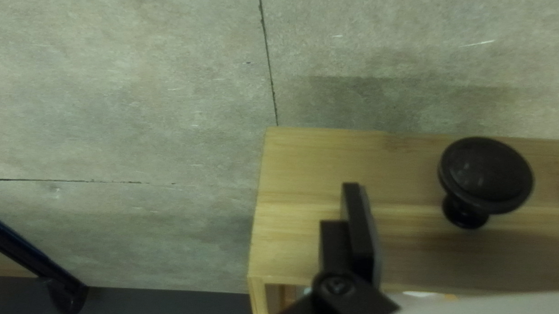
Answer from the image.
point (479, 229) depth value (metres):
0.175
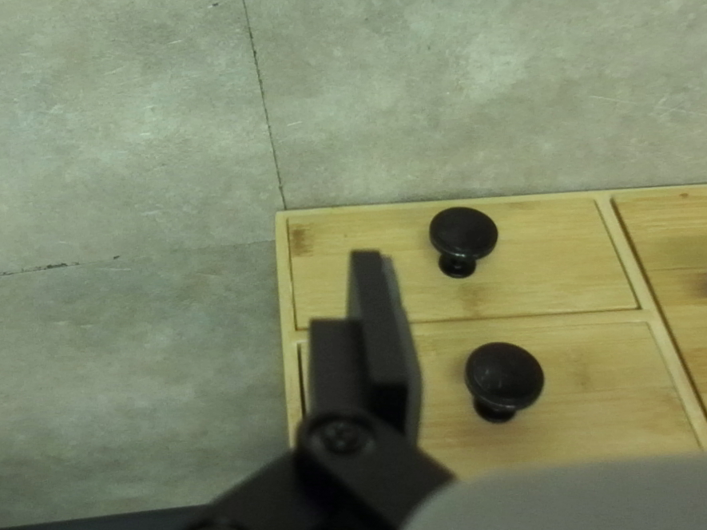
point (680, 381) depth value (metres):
0.376
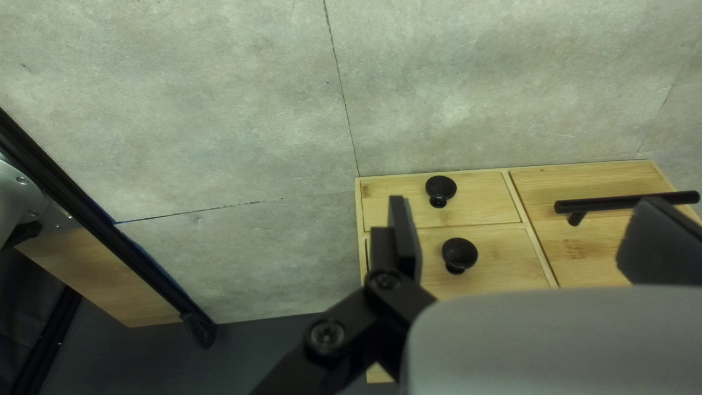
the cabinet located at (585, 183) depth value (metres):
0.415
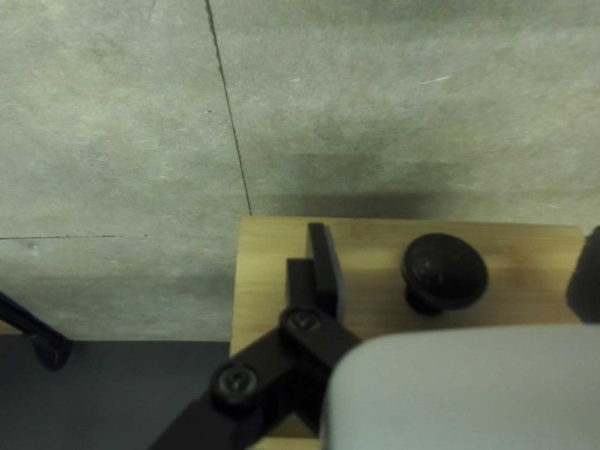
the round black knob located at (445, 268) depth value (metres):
0.169
